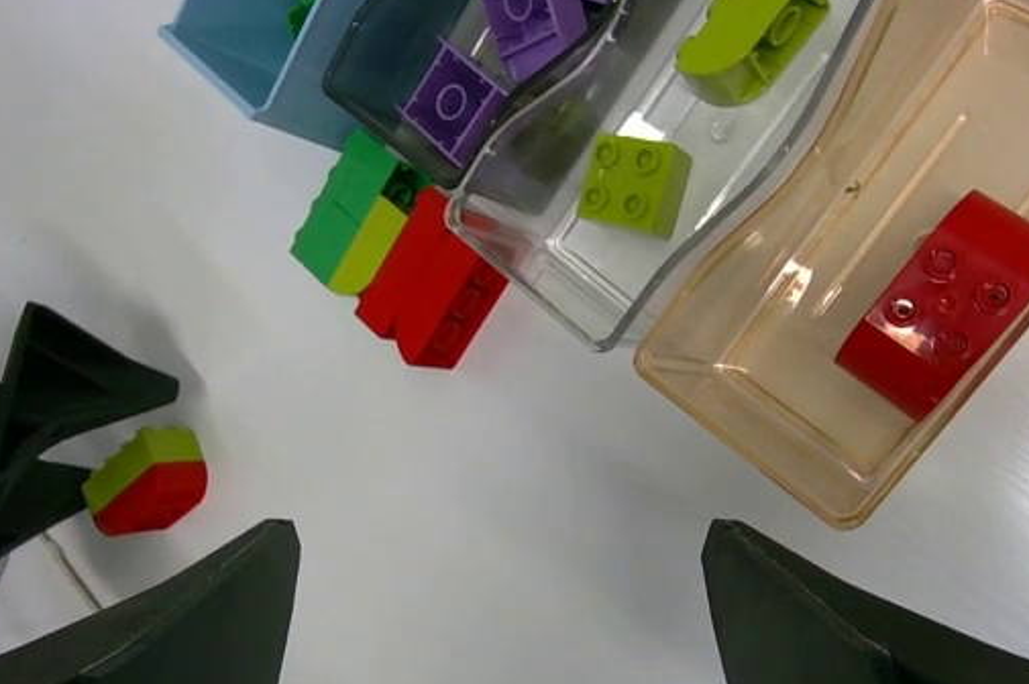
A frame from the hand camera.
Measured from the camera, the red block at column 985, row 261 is 217 millimeters away.
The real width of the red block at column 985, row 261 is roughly 31 millimeters.
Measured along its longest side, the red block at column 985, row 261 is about 60 millimeters.
